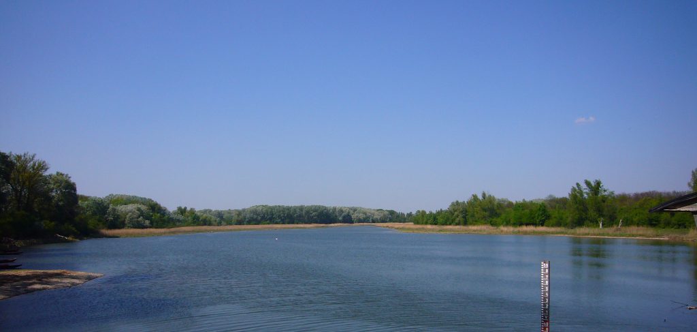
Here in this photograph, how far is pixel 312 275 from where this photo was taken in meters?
24.8

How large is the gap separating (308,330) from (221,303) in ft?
16.4

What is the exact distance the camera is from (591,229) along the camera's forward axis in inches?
2445

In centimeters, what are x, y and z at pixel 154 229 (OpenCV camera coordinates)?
(-2947, 960, 7656)

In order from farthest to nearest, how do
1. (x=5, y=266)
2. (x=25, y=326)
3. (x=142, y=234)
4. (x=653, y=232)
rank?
(x=142, y=234), (x=653, y=232), (x=5, y=266), (x=25, y=326)

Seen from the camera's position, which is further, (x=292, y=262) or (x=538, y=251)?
(x=538, y=251)

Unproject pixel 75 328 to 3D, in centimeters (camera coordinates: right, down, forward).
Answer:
(-719, 427, 1332)

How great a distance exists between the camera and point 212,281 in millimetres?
22312

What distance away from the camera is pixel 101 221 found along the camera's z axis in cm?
6900

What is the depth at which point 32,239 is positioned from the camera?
1922 inches

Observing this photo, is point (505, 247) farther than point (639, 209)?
No

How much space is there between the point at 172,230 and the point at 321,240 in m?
29.2

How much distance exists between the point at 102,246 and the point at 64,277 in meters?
27.2

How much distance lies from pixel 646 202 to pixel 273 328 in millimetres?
62747

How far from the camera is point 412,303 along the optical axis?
17.1m

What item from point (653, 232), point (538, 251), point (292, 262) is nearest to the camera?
point (292, 262)

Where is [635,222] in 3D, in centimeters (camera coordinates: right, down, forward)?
(3415, 673, 6009)

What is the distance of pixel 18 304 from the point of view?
1641 cm

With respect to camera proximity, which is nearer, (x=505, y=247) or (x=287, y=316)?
(x=287, y=316)

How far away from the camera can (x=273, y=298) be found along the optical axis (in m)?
17.9

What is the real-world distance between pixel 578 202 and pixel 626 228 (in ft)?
32.2

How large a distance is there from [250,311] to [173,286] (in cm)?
678

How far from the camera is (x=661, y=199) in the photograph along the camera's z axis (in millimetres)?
60219
